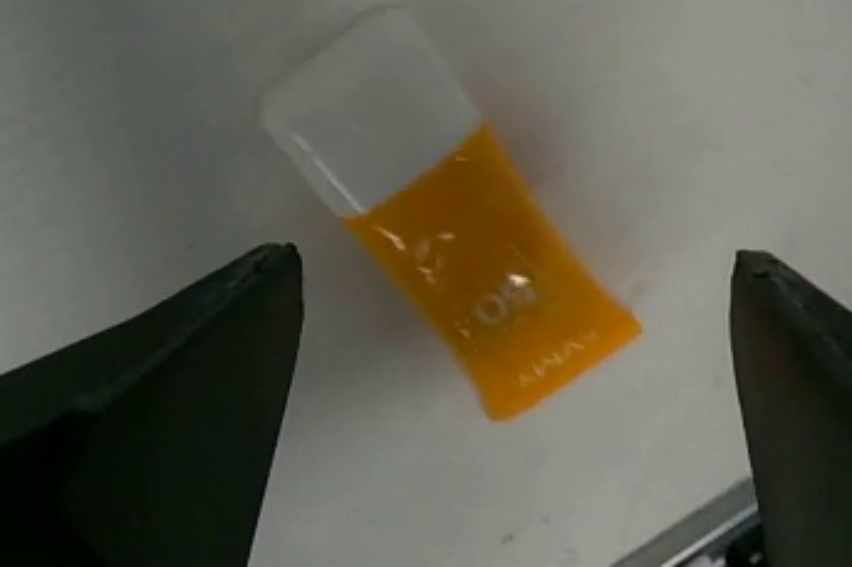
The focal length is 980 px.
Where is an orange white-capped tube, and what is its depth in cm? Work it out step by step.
Pixel: (375, 120)
Edge pixels: (381, 263), (513, 166)
Span in the image = √((513 − 381)² + (263 − 166)²) = 164 px
True span ≈ 3.4 cm
Depth = focal length × true span ÷ span in the image = 980 × 3.4 ÷ 164 = 20.3 cm
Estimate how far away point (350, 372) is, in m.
0.231
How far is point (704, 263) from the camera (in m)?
0.268
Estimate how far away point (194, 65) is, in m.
0.179
